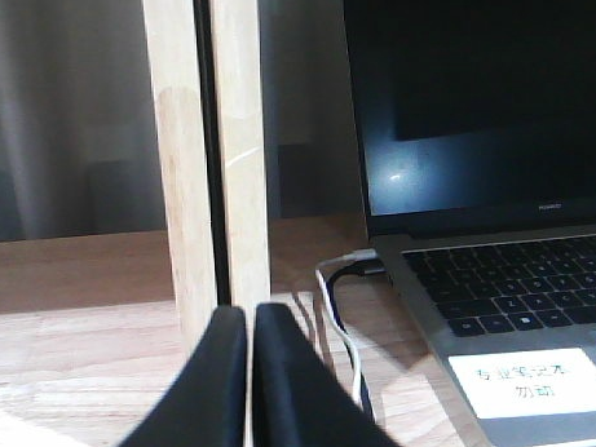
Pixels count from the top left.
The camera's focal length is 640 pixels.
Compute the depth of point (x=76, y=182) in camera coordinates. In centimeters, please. 60.8 cm
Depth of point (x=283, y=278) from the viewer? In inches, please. 19.0 in
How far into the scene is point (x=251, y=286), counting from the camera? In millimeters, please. 273 mm
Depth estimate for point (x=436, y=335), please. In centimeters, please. 39.7 cm
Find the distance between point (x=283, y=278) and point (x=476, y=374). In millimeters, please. 164 mm
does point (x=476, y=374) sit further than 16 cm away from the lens Yes
